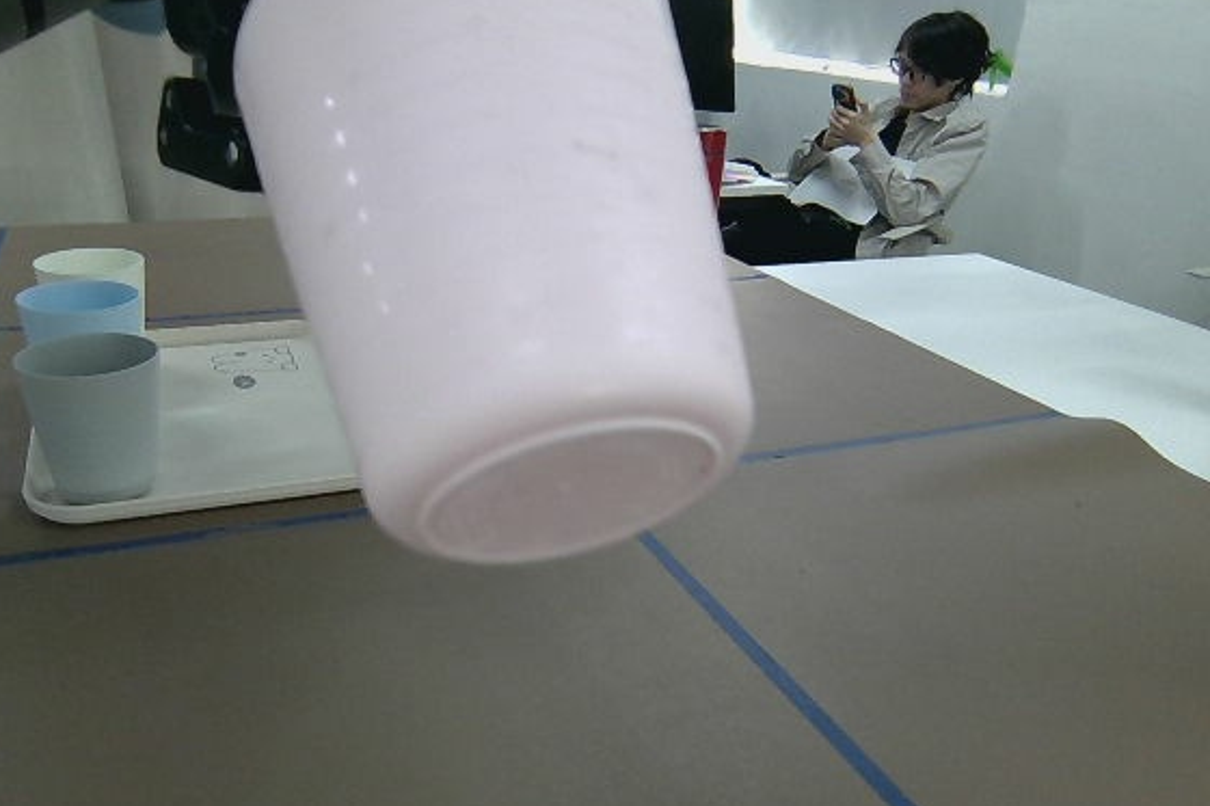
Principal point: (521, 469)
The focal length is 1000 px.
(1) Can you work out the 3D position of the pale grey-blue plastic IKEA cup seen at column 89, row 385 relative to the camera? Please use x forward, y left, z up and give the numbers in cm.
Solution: (53.8, 23.2, 4.5)
